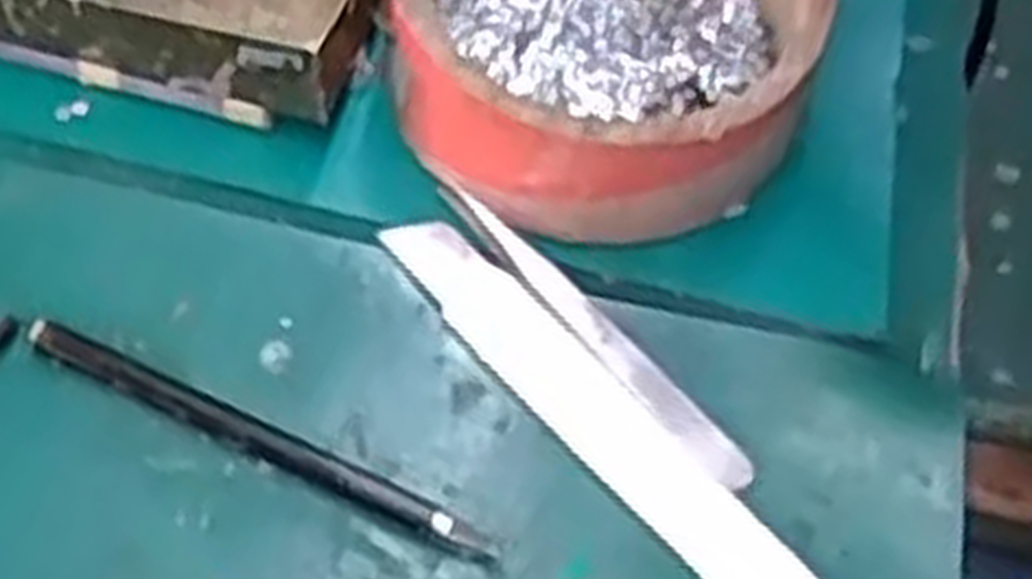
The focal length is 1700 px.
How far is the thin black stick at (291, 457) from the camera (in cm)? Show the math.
Endpoints: (28, 328), (497, 555)
Actual size ≈ 13.5 cm
Size in the image = √((497 − 28)² + (555 − 328)²) = 521 px
Depth = focal length × actual size / size in the image = 1700 × 13.5 / 521 = 44.0 cm
